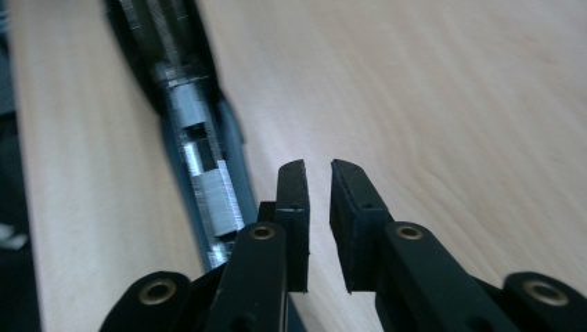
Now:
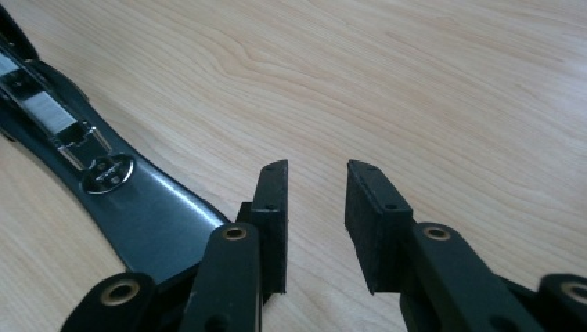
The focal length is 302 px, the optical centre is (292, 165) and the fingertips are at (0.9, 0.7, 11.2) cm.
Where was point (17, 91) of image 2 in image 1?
[188, 133]
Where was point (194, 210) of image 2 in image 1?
out of view
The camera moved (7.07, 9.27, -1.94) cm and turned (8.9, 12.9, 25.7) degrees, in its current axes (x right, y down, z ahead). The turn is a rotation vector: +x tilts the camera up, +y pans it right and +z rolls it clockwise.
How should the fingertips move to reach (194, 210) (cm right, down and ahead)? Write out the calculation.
Match in image 1: out of view, so can't triangulate
Estimated depth ≈ 15.6 cm
Right of the camera = (x - centre x) · depth / focal length = (194 - 292) · 15.6 / 302 = -5.1 cm
Down from the camera = (y - centre y) · depth / focal length = (210 - 165) · 15.6 / 302 = 2.3 cm
From the fingertips = (right, down, depth) - fingertips = (-5.1, 2.3, 15.6) - (0.9, 0.7, 11.2) = (-6.0, 1.6, 4.4) cm
Between the fingers? no
